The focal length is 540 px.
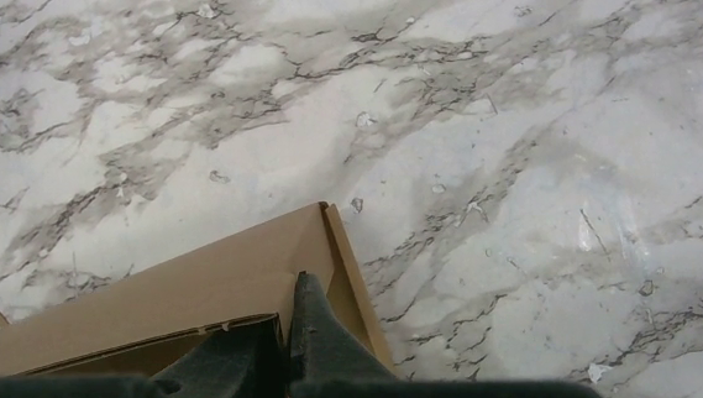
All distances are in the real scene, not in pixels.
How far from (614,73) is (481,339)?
0.143 metres

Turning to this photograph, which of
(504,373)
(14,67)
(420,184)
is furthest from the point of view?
(14,67)

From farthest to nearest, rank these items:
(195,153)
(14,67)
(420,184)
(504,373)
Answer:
(14,67) → (195,153) → (420,184) → (504,373)

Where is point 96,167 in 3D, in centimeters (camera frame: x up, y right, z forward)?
(1.9, -15.1, 30.8)

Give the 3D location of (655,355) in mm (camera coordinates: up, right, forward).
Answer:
(-69, 133, 241)

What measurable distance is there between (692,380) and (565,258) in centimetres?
7.1

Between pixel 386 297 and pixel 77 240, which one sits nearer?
pixel 386 297

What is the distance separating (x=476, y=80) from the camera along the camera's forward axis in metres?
0.281

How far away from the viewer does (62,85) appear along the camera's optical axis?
32.4cm

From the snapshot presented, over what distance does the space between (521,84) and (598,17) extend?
0.050 meters

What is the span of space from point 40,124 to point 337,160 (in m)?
0.192

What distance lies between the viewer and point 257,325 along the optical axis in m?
0.100

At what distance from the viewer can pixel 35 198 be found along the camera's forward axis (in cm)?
31.1

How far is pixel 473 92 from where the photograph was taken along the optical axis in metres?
0.280

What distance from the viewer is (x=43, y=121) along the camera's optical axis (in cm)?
32.1

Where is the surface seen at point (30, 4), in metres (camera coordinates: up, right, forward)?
(0.129, -0.213, 0.343)

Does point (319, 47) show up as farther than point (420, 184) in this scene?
Yes

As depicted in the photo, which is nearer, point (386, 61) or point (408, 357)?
point (408, 357)

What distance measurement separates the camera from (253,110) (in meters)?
0.298

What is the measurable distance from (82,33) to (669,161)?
336 millimetres

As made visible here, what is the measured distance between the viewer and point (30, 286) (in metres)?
0.300

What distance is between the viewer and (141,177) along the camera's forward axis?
30.2 centimetres

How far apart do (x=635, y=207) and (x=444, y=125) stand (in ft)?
0.315
